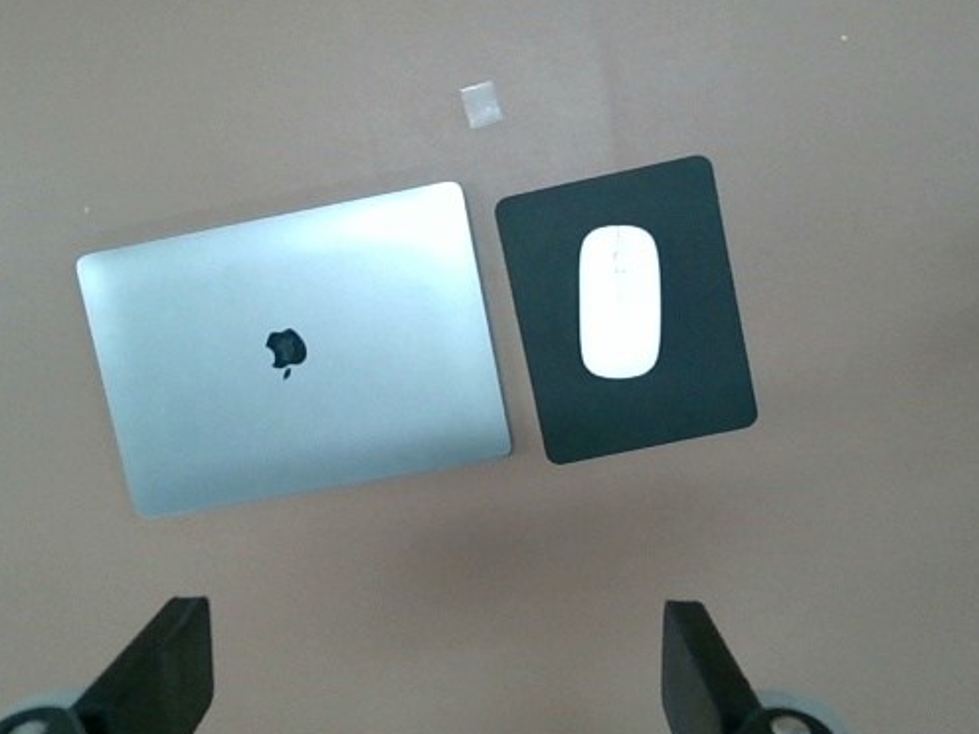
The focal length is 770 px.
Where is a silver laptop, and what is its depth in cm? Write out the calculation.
Position in the image: (297, 351)
Opposite edges: (107, 393), (485, 316)
Size in pixels = √((485 - 107)² + (393 - 316)²) = 386 px
Actual size ≈ 29.9 cm
Depth = focal length × actual size / size in pixels = 770 × 29.9 / 386 = 59.6 cm
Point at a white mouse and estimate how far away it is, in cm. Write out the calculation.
Position in the image: (620, 266)
Opposite edges: (620, 226), (620, 378)
Size in pixels = 378 - 226 = 152 px
Actual size ≈ 11.4 cm
Depth = focal length × actual size / size in pixels = 770 × 11.4 / 152 = 57.8 cm
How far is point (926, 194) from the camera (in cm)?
55.5
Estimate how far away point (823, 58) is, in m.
0.549
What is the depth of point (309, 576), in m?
0.609
